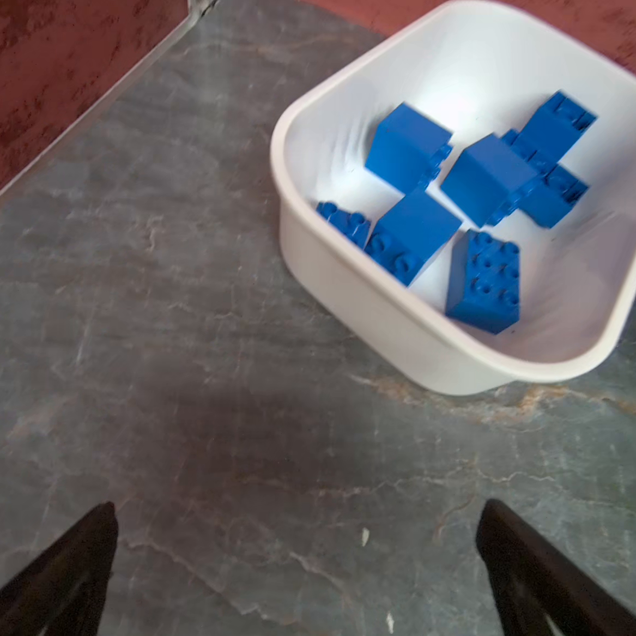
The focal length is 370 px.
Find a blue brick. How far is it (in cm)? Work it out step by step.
Location: (408, 148)
Edges: (376, 130), (439, 170)
Apparent size = √((439 − 376)² + (170 − 130)²) = 75 px
Real size ≈ 4.5 cm
Depth = focal length × real size ÷ apparent size = 370 × 4.5 ÷ 75 = 22.2 cm
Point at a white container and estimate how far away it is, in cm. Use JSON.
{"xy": [477, 62], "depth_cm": 26.8}
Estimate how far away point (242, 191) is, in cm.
23.1
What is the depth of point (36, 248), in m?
0.194
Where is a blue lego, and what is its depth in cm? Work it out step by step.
Location: (419, 225)
Edges: (386, 213), (433, 254)
Apparent size = √((433 − 386)² + (254 − 213)²) = 62 px
Real size ≈ 3.1 cm
Depth = focal length × real size ÷ apparent size = 370 × 3.1 ÷ 62 = 18.5 cm
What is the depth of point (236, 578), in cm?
14.5
